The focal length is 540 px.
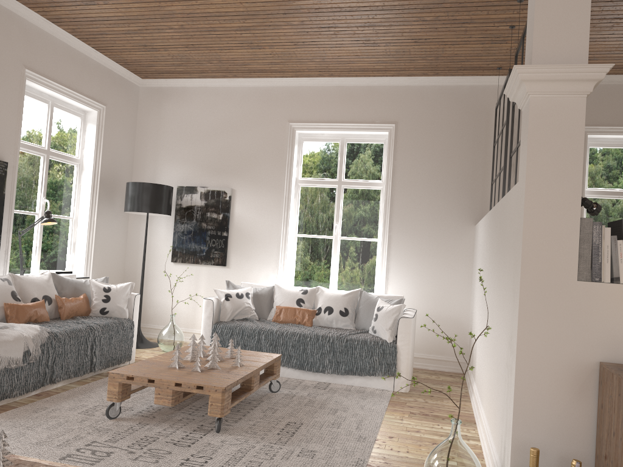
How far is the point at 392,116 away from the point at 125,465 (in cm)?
441

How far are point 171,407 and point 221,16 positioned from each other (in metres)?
3.19

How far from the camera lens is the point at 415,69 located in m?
5.55

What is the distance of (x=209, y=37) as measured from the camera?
509 centimetres

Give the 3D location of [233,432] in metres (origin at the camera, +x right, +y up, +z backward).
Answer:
(-0.48, -1.21, -3.28)

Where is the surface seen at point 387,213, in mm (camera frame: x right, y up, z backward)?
(828, 221, -5848)

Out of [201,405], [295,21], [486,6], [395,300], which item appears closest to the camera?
[201,405]

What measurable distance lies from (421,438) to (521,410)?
48.2 inches

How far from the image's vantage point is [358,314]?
16.9 ft

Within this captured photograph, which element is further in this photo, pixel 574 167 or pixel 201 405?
pixel 201 405

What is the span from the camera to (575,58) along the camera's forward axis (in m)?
2.36

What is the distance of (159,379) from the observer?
3.26 m

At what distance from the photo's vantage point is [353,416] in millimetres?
3782

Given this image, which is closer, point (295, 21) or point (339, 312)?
point (295, 21)

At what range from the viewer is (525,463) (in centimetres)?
231

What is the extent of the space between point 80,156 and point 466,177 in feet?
13.7

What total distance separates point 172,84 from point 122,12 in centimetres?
183

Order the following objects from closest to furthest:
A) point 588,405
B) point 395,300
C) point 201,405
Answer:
point 588,405
point 201,405
point 395,300

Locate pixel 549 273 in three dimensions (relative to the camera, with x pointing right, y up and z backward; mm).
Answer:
(1028, -172, -2335)

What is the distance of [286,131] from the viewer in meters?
6.16

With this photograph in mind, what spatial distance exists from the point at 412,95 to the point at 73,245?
13.2ft

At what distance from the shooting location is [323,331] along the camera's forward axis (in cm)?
486

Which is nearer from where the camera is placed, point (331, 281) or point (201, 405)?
point (201, 405)
